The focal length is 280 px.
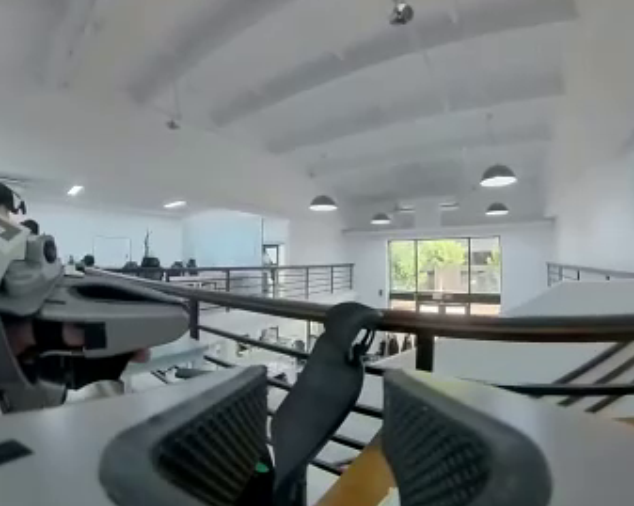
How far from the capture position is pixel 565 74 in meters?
2.64

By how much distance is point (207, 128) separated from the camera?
4.48 m

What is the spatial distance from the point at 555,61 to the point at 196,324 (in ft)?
15.88

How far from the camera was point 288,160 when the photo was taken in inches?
219.58

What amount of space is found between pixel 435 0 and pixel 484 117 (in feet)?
7.92

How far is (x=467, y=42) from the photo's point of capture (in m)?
2.55

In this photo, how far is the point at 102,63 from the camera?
2546 millimetres

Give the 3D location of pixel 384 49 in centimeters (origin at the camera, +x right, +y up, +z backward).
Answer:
(79.5, 238.7, -282.7)

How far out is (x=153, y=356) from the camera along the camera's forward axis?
1188 millimetres

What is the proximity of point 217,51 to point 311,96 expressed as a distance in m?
1.52

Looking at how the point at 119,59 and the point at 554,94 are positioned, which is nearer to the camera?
the point at 119,59

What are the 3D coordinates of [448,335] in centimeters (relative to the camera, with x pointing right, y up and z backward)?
(42.5, -27.5, -86.8)

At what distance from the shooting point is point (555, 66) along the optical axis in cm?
261.4

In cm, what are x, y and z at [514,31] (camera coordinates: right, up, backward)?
(220.8, 243.5, -223.0)

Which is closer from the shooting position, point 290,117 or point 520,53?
point 520,53

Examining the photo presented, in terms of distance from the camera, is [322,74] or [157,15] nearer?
[157,15]

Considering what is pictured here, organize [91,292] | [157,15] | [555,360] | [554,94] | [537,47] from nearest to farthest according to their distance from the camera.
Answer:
[91,292], [555,360], [157,15], [537,47], [554,94]

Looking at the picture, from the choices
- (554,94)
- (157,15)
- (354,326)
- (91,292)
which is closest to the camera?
(91,292)

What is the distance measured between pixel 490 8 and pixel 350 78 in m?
1.92

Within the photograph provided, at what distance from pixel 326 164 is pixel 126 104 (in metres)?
3.81

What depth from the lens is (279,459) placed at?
814mm

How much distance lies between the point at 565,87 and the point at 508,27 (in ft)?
5.33

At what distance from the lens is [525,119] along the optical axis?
3801 mm
